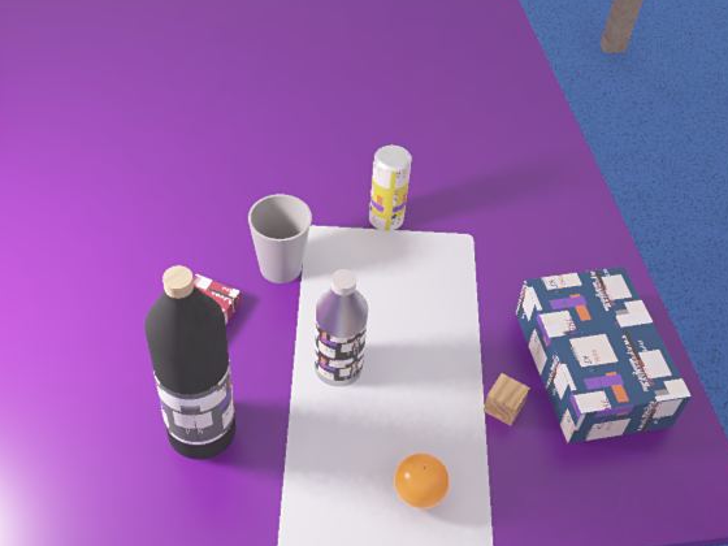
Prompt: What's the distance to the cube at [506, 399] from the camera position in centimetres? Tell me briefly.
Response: It's about 118.2 cm away.

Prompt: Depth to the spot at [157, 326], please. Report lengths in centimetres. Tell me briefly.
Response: It's roughly 96.1 cm from the lens.

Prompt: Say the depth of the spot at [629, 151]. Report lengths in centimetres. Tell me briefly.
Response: The camera is 274.9 cm from the spot at [629, 151].

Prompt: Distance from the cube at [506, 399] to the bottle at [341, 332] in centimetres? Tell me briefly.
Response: Best guess: 23.2 cm.

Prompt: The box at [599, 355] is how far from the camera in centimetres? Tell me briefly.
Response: Around 119.3 cm.

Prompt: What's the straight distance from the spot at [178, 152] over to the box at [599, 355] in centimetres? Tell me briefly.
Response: Just about 73.6 cm.

